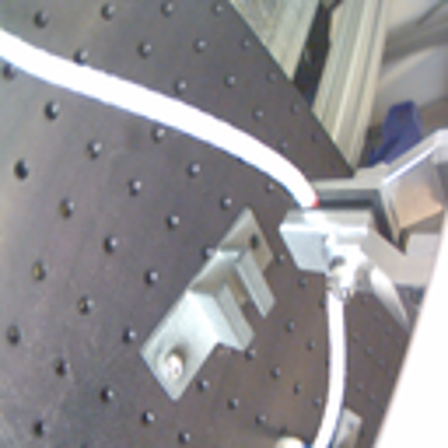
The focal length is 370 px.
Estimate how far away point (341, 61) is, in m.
0.328
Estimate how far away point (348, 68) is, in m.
0.315
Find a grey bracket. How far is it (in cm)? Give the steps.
Location: (208, 316)
Edge pixels: (190, 288), (251, 334)
Apparent size = √((251 - 190)² + (334 - 288)²) = 76 px
Actual size ≈ 3.6 cm
Depth = focal length · actual size / apparent size = 370 · 3.6 / 76 = 17.5 cm
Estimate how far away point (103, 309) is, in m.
0.166
